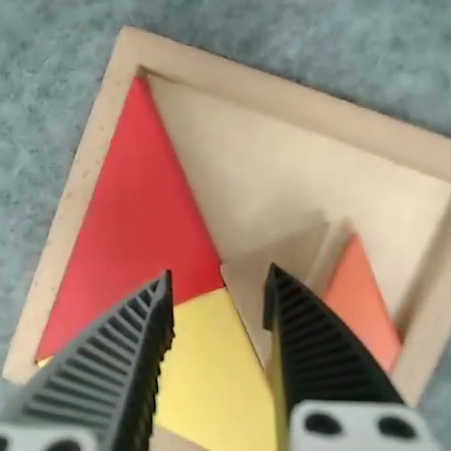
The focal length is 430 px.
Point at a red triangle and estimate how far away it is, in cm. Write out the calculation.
Pixel: (143, 226)
Opposite edges: (85, 217), (219, 264)
Size in the image = sqrt((219 - 85)**2 + (264 - 217)**2) = 142 px
Physical size ~ 4.5 cm
Depth = focal length * physical size / size in the image = 430 * 4.5 / 142 = 13.6 cm
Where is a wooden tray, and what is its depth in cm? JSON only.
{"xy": [275, 151], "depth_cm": 13.2}
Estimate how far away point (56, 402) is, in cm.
8.1
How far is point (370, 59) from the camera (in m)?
0.129
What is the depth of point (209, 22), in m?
0.136
